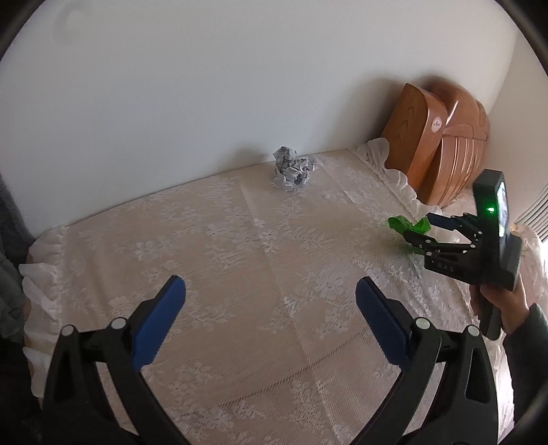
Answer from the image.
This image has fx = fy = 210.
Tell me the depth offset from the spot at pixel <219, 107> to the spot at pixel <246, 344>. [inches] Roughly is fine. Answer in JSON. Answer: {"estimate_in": -2}
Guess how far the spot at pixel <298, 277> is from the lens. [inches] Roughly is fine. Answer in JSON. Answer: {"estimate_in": 9}
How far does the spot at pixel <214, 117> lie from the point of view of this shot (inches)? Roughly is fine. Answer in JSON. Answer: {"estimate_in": 10}
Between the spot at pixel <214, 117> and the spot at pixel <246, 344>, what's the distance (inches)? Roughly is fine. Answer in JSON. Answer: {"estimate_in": 11}
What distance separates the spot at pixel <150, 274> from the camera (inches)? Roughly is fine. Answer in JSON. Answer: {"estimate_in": 8}
